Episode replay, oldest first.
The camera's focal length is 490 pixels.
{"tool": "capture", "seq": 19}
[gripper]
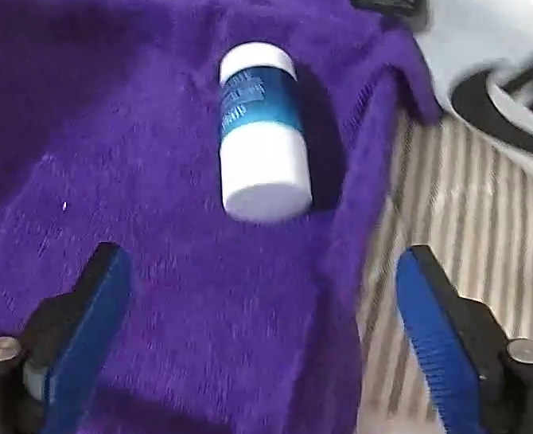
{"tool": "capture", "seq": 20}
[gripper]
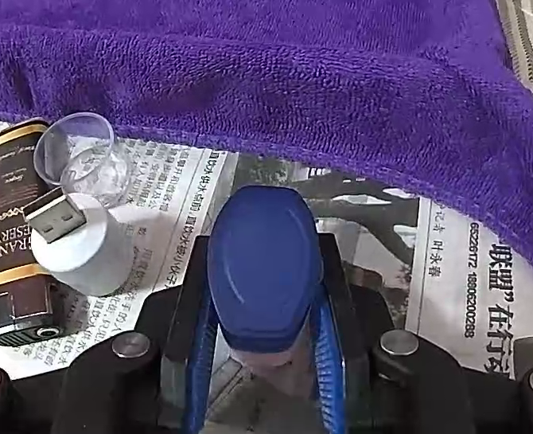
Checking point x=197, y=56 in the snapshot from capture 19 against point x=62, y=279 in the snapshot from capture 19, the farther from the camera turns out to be point x=197, y=56 in the snapshot from capture 19.
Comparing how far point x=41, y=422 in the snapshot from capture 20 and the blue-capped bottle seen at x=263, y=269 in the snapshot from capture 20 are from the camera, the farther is the blue-capped bottle seen at x=263, y=269 in the snapshot from capture 20.
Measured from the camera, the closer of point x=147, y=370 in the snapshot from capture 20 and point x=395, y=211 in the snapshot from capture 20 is point x=147, y=370 in the snapshot from capture 20.
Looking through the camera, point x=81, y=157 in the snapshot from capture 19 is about 23.4 cm away.
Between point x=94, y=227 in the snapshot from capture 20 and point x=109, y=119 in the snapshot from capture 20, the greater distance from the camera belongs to point x=109, y=119 in the snapshot from capture 20.
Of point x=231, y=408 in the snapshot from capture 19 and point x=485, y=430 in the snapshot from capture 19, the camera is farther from point x=231, y=408 in the snapshot from capture 19.
